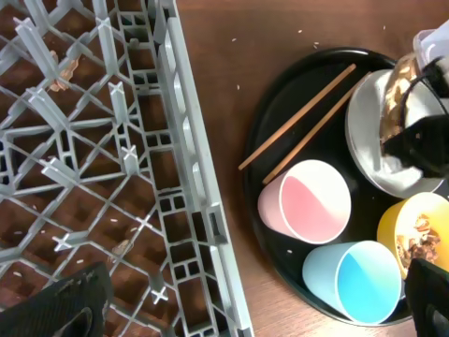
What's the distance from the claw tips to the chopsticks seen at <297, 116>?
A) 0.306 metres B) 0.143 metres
A
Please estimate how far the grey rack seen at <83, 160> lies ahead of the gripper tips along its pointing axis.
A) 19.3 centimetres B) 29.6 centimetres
A
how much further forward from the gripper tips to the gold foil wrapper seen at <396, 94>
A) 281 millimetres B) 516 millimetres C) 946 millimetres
A
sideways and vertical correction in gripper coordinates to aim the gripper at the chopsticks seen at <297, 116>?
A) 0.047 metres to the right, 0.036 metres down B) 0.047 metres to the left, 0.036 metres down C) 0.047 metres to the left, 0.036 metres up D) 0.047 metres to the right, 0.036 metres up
A
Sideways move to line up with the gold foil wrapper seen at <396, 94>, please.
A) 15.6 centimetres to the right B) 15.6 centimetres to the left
A
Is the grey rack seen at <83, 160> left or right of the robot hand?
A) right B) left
B
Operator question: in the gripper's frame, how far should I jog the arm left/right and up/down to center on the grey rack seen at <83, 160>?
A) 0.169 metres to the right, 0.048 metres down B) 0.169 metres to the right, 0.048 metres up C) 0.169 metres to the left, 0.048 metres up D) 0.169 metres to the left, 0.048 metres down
D
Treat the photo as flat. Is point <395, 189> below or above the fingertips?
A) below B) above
B
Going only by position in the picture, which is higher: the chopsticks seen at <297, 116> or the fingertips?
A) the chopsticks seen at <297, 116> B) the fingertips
A
